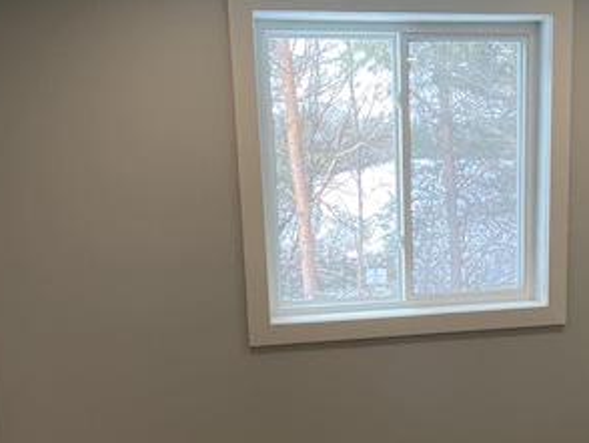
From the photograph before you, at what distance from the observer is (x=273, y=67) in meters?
2.78

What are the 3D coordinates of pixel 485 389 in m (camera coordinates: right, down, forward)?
(0.77, 0.68, 2.81)

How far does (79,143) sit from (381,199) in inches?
43.2

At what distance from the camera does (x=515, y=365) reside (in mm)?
2813

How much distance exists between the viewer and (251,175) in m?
2.64

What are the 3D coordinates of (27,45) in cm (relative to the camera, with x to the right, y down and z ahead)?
(-86, -56, 259)

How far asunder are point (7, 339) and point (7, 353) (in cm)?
5

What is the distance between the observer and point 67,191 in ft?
8.61

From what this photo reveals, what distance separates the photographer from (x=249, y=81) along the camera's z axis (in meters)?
2.63

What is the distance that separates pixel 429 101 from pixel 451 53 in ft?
0.67

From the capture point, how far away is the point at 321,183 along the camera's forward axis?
9.21ft

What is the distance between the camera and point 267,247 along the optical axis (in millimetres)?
2737

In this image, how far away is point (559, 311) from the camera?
2784 millimetres

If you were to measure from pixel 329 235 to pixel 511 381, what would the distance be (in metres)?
0.95

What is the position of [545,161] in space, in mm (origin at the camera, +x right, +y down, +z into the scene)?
(984, -236, 2768)

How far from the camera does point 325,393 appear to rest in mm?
2739

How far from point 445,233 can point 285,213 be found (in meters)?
0.64

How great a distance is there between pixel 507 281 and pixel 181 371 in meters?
1.34
